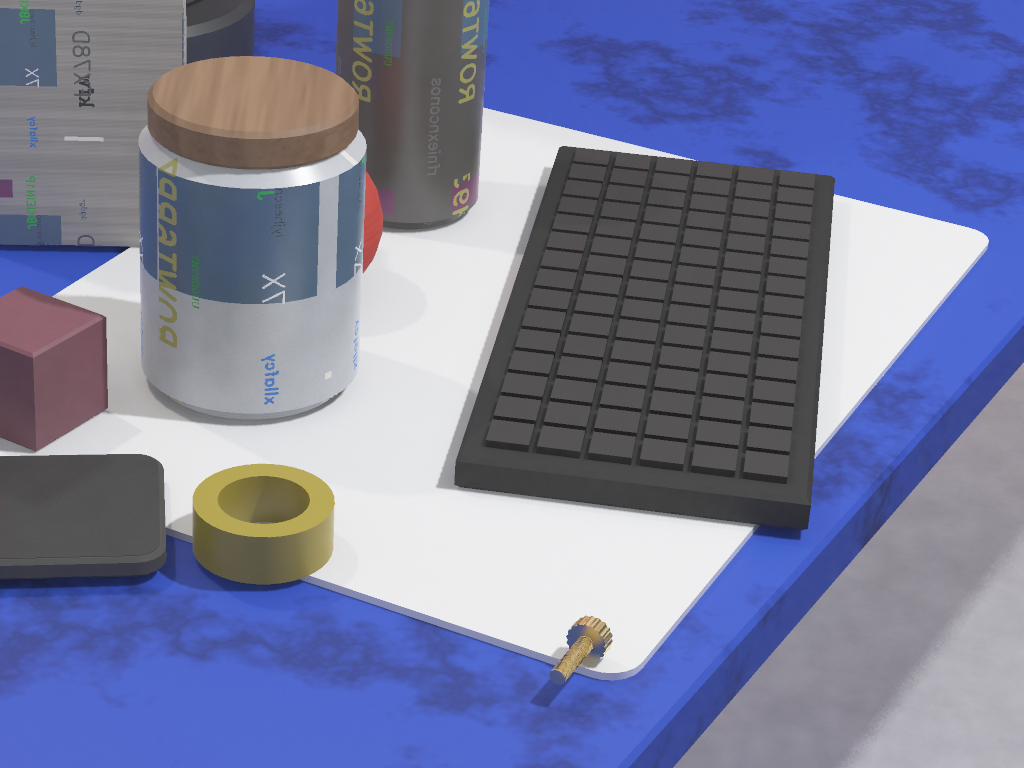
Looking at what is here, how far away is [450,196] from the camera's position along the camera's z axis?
110.5cm

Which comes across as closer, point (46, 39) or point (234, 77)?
point (234, 77)

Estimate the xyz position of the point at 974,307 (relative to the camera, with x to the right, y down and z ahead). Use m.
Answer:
(0.201, -0.033, 1.083)

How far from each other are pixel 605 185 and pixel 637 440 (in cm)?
23.3

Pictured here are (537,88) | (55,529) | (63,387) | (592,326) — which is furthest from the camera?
(537,88)

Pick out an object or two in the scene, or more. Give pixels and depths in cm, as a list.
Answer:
- jar (251, 236): 90.9 cm
- block (49, 367): 91.1 cm

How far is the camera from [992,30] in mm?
1396

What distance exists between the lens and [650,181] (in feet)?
3.739

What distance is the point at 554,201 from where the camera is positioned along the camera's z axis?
43.84 inches

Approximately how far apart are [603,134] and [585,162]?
86 millimetres

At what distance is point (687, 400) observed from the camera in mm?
951

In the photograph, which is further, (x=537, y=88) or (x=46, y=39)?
(x=537, y=88)

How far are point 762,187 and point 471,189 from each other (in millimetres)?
133

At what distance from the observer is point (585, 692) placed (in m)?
0.813

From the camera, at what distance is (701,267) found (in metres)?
1.059

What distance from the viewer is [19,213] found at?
1.066 m

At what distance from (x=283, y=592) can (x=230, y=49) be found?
468 mm

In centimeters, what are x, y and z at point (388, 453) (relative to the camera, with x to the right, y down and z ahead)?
(-4.6, 2.6, 93.6)
